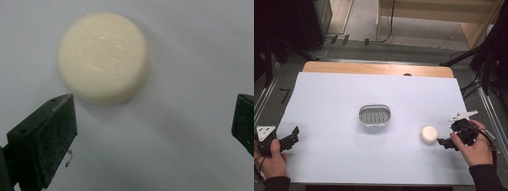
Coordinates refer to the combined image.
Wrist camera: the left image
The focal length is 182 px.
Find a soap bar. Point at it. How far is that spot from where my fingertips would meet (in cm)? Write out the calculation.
Where the fingertips would meet: pixel (154, 102), depth ≈ 11.2 cm
Soap bar: pixel (102, 57), depth ≈ 11.8 cm
Ahead = object depth − fingertip depth = 11.8 − 11.2 = 0.6 cm
Right of the fingertips ≈ -3.3 cm
Down from the fingertips ≈ -3.0 cm
Distance = √(ahead² + right² + down²) = √(0.6² + (-3.3)² + (-3.0)²) = 4.5 cm
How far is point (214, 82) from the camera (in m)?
0.148
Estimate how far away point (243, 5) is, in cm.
15.9
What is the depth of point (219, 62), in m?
0.150
